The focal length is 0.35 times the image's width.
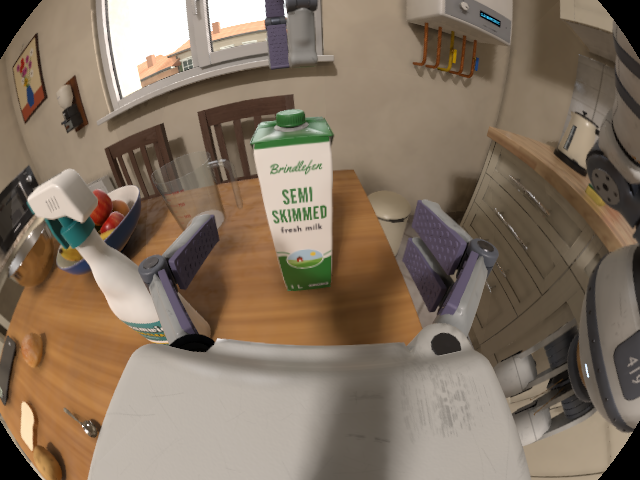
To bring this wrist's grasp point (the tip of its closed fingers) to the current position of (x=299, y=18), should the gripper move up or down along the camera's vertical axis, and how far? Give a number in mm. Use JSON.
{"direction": "up", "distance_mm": 138}

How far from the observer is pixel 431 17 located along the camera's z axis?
464 millimetres

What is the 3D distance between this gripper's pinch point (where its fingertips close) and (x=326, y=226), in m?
0.106

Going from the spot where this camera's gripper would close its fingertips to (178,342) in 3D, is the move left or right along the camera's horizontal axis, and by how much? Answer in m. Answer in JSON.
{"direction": "left", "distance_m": 0.035}

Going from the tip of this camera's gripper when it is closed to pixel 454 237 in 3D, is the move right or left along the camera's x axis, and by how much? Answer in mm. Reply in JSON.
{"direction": "right", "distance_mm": 63}

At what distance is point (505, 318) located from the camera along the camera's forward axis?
0.605 meters

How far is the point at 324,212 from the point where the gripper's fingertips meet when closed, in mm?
94

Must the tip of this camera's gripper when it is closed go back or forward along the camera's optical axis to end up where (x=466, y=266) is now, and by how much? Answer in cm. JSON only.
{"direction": "back", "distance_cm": 6.4}

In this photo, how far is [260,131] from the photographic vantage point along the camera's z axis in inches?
7.16

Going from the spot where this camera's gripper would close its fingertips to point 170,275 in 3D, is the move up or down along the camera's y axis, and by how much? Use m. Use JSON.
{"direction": "down", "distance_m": 0.023}

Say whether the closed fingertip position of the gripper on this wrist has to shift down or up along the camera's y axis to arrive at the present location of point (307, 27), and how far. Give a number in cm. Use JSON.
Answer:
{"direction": "up", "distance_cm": 13.5}

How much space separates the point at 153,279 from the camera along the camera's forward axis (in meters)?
0.074

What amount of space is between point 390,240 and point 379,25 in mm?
1109

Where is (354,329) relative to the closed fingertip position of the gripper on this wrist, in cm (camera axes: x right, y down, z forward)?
(5.0, 12.5, 14.4)

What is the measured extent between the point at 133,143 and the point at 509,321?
1804mm

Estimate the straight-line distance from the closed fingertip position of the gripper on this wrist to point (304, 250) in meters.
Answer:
0.129

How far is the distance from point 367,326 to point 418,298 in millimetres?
990

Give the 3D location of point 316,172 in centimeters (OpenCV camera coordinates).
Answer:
(-0.3, -5.9, 18.8)

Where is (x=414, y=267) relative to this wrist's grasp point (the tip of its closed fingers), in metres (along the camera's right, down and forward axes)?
(0.061, 0.023, -0.006)

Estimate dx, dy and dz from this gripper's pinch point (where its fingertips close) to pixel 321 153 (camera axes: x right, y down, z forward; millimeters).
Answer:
(5, -66, 46)
